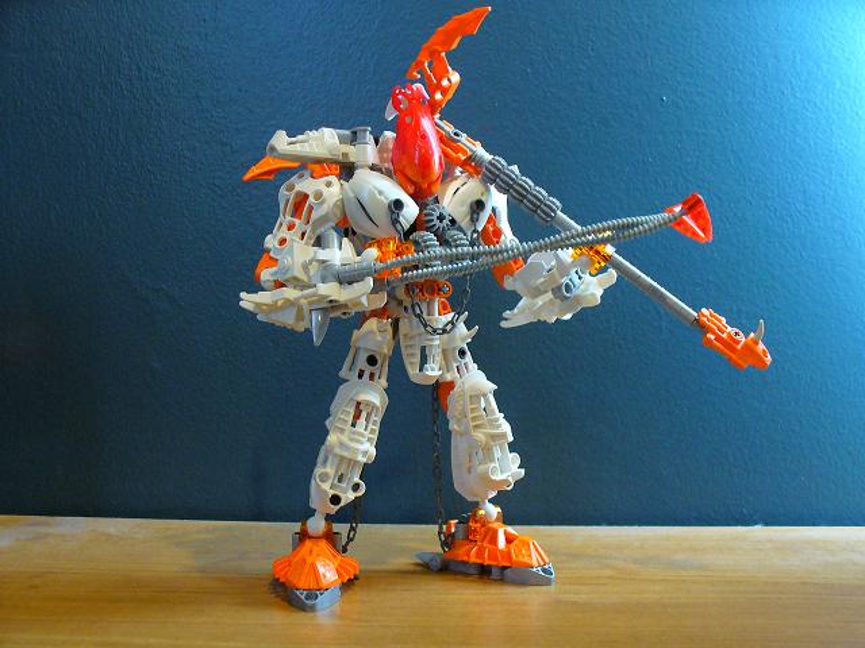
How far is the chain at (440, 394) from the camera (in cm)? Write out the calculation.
Edges: (472, 234), (442, 551)
Real size ≈ 15.6 cm
Size in pixels = √((472 − 442)² + (551 − 234)²) = 318 px
Focal length ≈ 1050 px
Depth = focal length × real size ÷ size in pixels = 1050 × 15.6 ÷ 318 = 51.5 cm
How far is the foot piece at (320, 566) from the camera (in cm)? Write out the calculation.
Edges: (339, 534), (287, 600)
Real size ≈ 4.0 cm
Size in pixels = √((339 − 287)² + (600 − 534)²) = 84 px
Depth = focal length × real size ÷ size in pixels = 1050 × 4.0 ÷ 84 = 50.0 cm
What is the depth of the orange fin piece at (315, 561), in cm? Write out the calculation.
Edges: (272, 566), (359, 566)
Real size ≈ 4.1 cm
Size in pixels = 359 − 272 = 87 px
Depth = focal length × real size ÷ size in pixels = 1050 × 4.1 ÷ 87 = 49.5 cm
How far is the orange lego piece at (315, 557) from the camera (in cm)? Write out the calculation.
Edges: (271, 565), (359, 565)
Real size ≈ 4.1 cm
Size in pixels = 359 − 271 = 88 px
Depth = focal length × real size ÷ size in pixels = 1050 × 4.1 ÷ 88 = 48.9 cm
